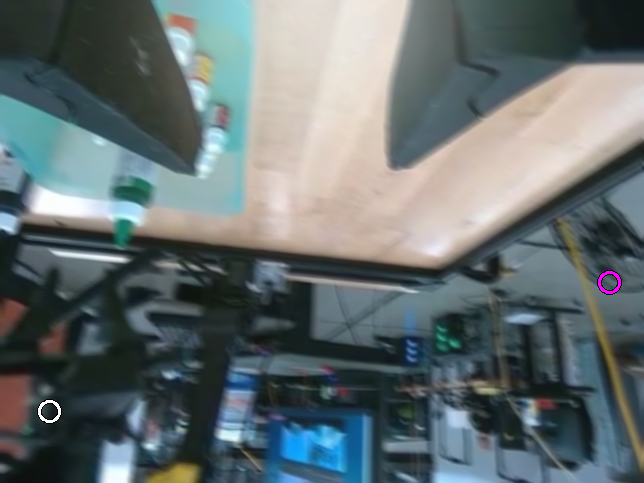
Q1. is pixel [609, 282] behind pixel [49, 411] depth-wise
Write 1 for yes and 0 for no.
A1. 1

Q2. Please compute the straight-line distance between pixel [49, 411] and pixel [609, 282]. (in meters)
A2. 2.141 m

